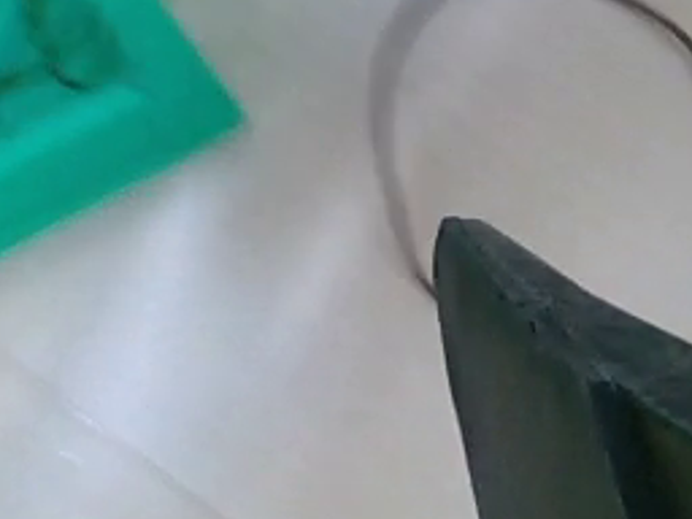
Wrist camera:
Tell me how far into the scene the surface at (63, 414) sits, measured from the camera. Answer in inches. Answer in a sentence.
The camera sees the surface at (63, 414) at a depth of 10.6 in.
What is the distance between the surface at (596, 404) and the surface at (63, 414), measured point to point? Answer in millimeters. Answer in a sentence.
A string stretched from the surface at (596, 404) to the surface at (63, 414) would measure 200 mm.
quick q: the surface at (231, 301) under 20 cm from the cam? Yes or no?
No
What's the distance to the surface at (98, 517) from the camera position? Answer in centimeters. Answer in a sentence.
The surface at (98, 517) is at a depth of 27.5 cm.
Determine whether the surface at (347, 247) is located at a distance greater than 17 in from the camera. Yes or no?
No
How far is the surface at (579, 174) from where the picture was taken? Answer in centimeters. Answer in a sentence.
From the viewpoint of this photo, the surface at (579, 174) is 24.9 cm away.
